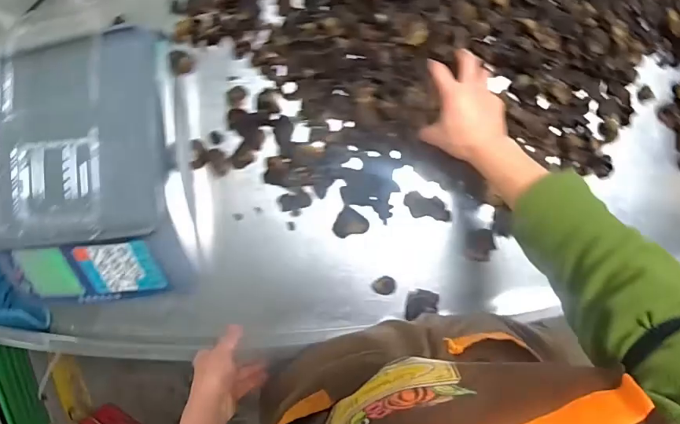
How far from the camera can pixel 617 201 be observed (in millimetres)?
638

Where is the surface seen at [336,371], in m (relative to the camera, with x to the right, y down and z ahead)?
(-0.012, 0.175, 0.511)

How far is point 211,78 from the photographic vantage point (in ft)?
2.14

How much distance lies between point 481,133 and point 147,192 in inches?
15.43

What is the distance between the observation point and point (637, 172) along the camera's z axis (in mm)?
645

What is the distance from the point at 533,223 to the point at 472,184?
207 millimetres

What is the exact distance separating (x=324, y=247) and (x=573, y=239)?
1.107 feet

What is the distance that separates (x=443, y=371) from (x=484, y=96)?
36.5 cm

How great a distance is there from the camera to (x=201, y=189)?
71.6 centimetres

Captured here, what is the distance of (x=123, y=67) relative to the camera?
496mm

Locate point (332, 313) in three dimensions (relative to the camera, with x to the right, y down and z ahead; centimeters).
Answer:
(-1.5, 13.9, 65.8)

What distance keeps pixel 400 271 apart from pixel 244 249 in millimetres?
215

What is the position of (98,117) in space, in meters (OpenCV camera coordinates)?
(-0.285, -0.089, 0.502)

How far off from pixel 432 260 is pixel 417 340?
0.639 feet

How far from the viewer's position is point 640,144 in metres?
0.65

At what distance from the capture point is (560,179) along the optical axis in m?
0.44

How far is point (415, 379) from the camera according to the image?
31.2cm

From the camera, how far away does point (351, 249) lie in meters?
0.65
